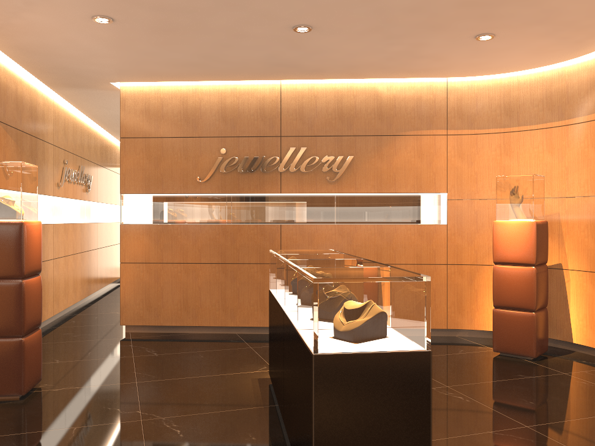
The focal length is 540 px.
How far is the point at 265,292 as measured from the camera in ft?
23.3

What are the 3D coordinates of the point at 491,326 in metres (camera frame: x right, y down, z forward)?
(2.44, 1.30, 6.88)

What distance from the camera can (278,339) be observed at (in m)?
4.28

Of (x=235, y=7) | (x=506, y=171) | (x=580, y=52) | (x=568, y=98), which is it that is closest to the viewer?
(x=235, y=7)

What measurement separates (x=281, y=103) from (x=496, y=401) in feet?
14.4

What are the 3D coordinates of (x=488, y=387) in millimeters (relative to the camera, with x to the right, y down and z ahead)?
(1718, 1479, 4903)

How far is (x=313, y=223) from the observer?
7.08 meters

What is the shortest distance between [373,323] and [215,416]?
203cm

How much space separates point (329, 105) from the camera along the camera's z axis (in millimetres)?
7055

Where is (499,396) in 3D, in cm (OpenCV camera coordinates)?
(173, 148, 467)

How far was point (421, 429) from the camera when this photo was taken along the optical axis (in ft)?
8.97

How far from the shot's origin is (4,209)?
4.52 m

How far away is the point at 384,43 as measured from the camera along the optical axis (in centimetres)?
555

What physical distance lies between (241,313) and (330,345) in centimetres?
458

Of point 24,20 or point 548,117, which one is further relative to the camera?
point 548,117

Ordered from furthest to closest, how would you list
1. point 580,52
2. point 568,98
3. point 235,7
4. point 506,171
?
point 506,171
point 568,98
point 580,52
point 235,7

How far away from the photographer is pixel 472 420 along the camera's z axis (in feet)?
13.4

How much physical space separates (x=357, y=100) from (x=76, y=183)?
507cm

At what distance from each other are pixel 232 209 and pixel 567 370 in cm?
426

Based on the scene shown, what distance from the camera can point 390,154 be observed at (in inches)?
276

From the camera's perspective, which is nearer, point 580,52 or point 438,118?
point 580,52

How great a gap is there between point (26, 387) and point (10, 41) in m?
3.40

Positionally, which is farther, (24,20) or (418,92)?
(418,92)
